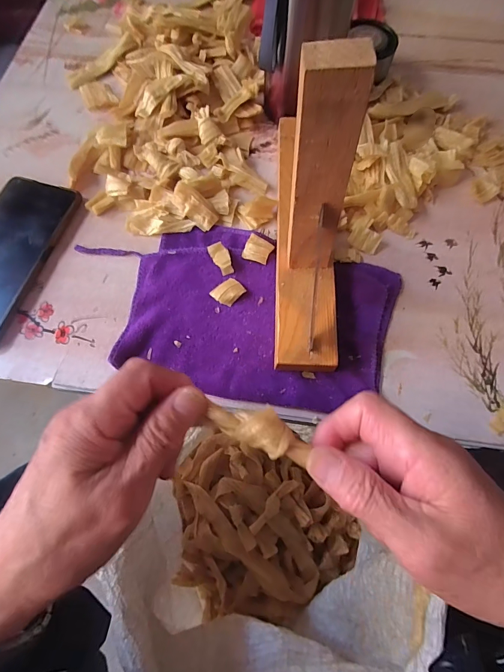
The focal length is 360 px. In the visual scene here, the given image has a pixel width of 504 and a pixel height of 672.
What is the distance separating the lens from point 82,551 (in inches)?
6.37

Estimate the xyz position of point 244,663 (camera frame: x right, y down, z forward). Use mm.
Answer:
(-7, 311, 342)

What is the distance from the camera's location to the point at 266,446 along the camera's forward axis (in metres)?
0.189

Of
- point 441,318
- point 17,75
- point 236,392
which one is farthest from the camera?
point 17,75

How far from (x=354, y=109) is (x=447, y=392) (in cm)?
21.6

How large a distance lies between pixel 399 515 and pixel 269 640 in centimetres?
28.8

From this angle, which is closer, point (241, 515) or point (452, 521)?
point (452, 521)

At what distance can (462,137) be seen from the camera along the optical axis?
365mm

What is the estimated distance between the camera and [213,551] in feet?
1.550

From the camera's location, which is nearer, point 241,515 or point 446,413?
point 446,413

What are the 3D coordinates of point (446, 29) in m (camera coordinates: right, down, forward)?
(0.247, -0.389, 0.458)

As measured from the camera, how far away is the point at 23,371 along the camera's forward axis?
11.53 inches

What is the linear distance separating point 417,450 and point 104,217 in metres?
0.327

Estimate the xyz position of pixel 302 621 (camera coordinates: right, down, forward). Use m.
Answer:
(0.063, 0.353, 0.446)

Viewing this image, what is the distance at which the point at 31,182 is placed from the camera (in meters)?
0.350

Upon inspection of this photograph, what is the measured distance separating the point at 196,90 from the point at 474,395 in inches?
15.60

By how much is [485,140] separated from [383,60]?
0.139 meters

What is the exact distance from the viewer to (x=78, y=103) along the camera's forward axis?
15.87 inches

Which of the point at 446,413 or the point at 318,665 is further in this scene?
the point at 318,665

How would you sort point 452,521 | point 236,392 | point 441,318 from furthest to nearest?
point 441,318, point 236,392, point 452,521

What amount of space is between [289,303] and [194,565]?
39.8 cm

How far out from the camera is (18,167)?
37.4 cm

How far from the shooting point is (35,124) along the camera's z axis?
1.293ft
